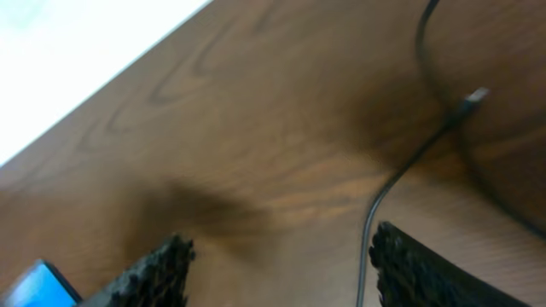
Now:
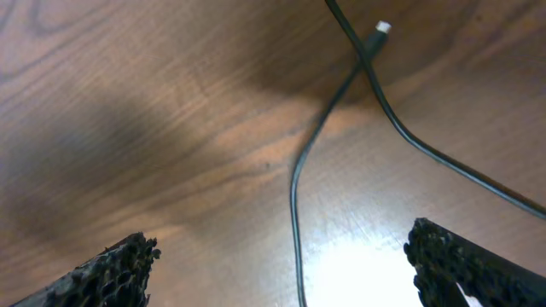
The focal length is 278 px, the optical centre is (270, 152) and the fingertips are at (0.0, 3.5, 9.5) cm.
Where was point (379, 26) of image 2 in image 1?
[472, 95]
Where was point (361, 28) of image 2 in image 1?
[455, 94]
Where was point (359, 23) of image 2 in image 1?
[453, 91]
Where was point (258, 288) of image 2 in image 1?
out of view
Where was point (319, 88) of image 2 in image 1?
[405, 142]
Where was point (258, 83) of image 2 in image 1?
[353, 129]
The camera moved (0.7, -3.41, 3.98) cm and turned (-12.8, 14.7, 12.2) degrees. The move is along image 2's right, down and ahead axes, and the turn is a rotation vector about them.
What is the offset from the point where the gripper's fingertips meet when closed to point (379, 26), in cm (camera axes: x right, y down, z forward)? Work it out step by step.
In image 1: (472, 95)
Lens distortion: small
Corrected for the turn = (472, 95) rotated by (12.8, -14.7, -12.2) degrees = (369, 6)
Parallax in y = 6 − 26 = -20 px
Pixels from centre = 6 − 152 = -146 px
Depth = (focal length × move down − pixels from centre × move ahead) / parallax = (278 × (-3.41) − (-146) × 3.98) / (-20) = (-947.98 − (-581.08)) / (-20) = -366.9 / (-20) = 18.3 cm
Right of the camera = (x − centre x) × depth / focal length = (379 − 270) × 18.3 / 278 = 7.2 cm
Down from the camera = (y − centre y) × depth / focal length = (26 − 152) × 18.3 / 278 = -8.3 cm
Offset = (right, down, depth) − fingertips = (7.2, -8.3, 18.3) − (0.0, 3.5, 9.5) = (7.2, -11.8, 8.8) cm
Between the fingers? no
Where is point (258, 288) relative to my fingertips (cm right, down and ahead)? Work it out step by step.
In image 1: out of view, so can't triangulate
Depth ≈ 22.6 cm
Right of the camera ≈ -0.9 cm
Down from the camera ≈ 11.2 cm
Offset = (right, down, depth) − fingertips = (-0.9, 11.2, 22.6) − (0.0, 3.5, 9.5) = (-0.9, 7.7, 13.1) cm
Between the fingers? no
